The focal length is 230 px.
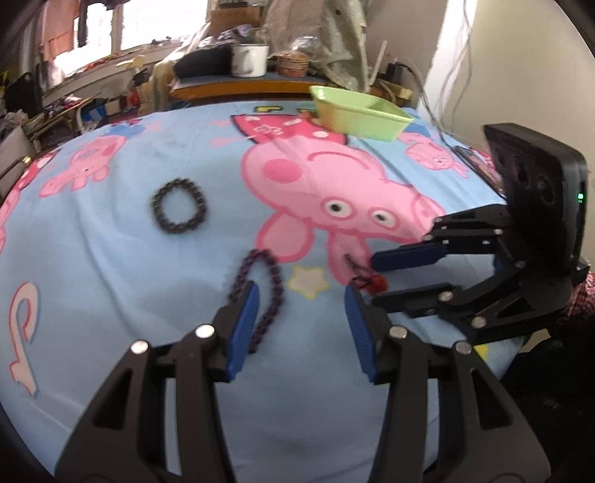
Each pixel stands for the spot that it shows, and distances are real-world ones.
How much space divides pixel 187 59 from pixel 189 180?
491 mm

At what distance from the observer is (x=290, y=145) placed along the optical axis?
28.5 centimetres

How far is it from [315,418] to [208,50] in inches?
27.82

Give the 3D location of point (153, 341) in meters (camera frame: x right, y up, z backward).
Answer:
(-0.091, -0.066, -0.108)

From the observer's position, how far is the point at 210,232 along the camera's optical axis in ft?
0.56

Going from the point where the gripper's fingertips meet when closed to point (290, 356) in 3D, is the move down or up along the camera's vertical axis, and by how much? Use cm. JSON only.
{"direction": "down", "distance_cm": 3.7}

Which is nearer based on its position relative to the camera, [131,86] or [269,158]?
[269,158]

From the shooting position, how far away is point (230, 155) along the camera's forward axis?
0.823ft

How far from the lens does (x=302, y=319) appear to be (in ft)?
0.45

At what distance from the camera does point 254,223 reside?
7.25 inches

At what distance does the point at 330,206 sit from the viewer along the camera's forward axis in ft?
0.69

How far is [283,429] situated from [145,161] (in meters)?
0.30

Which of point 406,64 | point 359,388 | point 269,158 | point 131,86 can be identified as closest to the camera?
point 359,388

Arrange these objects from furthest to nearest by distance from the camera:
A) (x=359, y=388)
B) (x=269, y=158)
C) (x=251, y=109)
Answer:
1. (x=251, y=109)
2. (x=269, y=158)
3. (x=359, y=388)

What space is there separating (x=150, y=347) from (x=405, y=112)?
0.46m

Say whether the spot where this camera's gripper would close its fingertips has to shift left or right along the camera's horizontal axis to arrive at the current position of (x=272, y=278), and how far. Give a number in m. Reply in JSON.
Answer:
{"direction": "left", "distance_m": 0.019}

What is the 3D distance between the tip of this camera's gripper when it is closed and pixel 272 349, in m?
0.04

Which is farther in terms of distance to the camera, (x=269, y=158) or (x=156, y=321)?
(x=269, y=158)

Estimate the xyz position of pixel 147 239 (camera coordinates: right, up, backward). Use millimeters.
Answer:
(-125, -4, -156)

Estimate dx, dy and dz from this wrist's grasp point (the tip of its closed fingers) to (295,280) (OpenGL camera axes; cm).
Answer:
(-0.4, 0.3, -2.5)

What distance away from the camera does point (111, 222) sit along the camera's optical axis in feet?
0.52

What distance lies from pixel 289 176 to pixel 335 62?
0.47 m

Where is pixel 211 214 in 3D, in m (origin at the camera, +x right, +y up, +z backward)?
(-0.077, 0.018, -0.185)

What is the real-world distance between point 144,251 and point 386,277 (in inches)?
7.48

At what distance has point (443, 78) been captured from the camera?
0.51 m

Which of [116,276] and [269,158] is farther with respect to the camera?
[269,158]

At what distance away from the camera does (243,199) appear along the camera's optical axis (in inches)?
7.96
